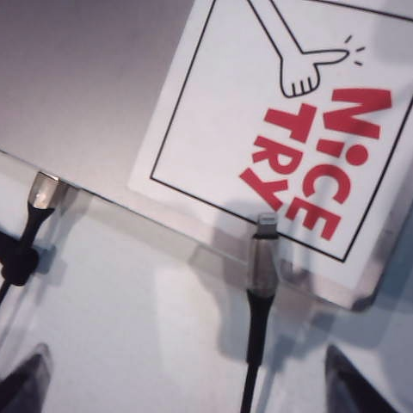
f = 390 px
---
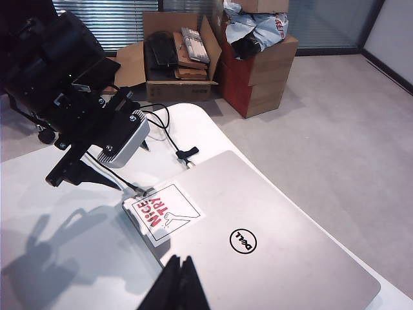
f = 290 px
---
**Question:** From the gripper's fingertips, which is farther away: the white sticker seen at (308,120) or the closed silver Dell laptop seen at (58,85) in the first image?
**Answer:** the closed silver Dell laptop

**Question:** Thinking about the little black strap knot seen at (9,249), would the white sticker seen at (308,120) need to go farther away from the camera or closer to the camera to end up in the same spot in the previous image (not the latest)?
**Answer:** farther

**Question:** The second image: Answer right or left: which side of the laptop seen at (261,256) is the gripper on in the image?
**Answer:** left

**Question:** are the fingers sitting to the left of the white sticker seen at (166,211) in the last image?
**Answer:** no

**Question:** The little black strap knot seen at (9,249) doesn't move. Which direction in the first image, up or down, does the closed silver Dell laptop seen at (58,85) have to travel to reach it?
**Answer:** down

